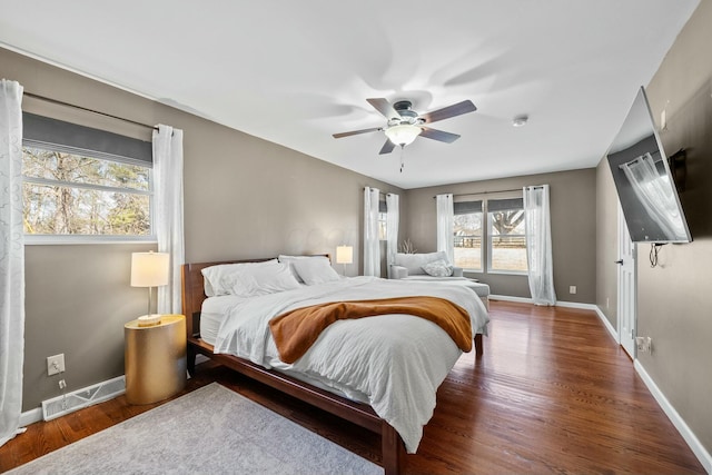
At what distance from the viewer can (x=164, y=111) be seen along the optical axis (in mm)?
2770

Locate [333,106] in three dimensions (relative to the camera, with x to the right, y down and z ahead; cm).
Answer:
(-21, -124, 275)

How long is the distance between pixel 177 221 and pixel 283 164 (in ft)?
5.44

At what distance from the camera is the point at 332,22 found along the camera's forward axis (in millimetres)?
1727

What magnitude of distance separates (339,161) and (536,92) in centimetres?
285

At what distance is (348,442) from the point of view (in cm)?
179

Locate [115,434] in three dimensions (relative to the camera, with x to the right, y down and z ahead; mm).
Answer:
(-1552, 1269, 1882)

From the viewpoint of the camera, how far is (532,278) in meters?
5.44

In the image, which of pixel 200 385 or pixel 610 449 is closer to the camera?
pixel 610 449

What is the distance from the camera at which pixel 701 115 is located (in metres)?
1.57

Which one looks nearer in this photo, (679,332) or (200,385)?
(679,332)

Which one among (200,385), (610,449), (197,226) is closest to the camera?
(610,449)

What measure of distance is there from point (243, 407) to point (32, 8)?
278 centimetres

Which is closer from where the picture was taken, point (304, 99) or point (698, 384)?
point (698, 384)

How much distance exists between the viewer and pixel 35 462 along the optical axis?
165 cm

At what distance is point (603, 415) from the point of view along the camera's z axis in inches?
79.7

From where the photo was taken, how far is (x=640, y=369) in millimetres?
2604

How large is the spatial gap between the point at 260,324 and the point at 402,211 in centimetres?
522

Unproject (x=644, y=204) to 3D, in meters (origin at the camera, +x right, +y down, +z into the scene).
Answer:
(1.86, -0.22, 1.88)

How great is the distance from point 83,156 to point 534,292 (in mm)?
6507

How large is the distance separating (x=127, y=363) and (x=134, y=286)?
58 cm

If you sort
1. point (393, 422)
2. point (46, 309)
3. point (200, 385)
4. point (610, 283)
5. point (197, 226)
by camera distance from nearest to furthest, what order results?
point (393, 422) < point (46, 309) < point (200, 385) < point (197, 226) < point (610, 283)

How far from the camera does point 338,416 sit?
6.12 feet
